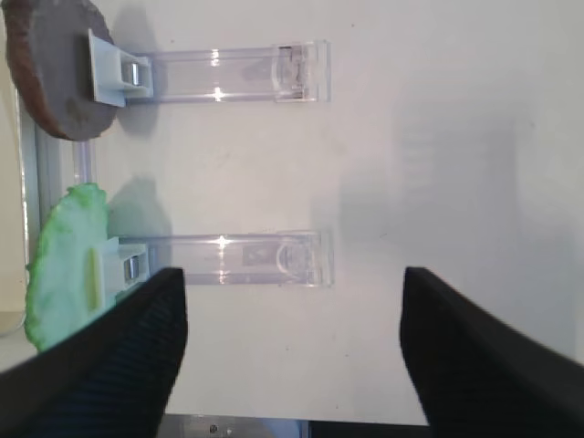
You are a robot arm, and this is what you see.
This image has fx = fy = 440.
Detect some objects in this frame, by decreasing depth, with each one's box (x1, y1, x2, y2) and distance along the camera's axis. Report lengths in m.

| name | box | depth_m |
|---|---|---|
| beige tray | [0, 38, 28, 312] | 0.320 |
| clear plastic holder | [120, 231, 333, 287] | 0.306 |
| clear plastic holder | [126, 40, 330, 105] | 0.295 |
| green lettuce leaf | [25, 183, 108, 351] | 0.233 |

